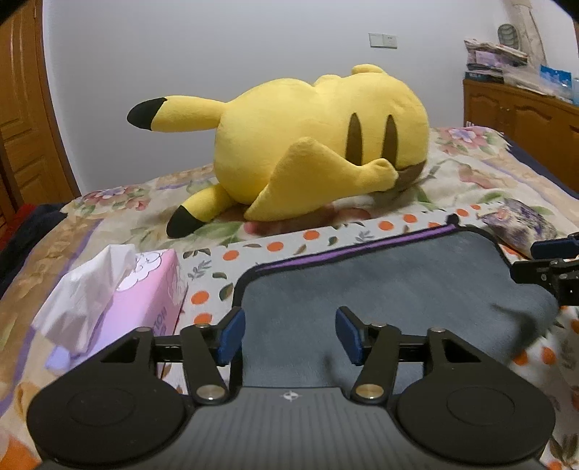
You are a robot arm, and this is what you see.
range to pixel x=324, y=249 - 12 inches
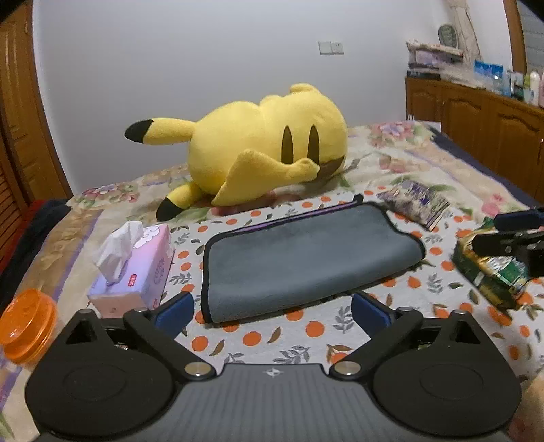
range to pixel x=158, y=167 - 59 inches
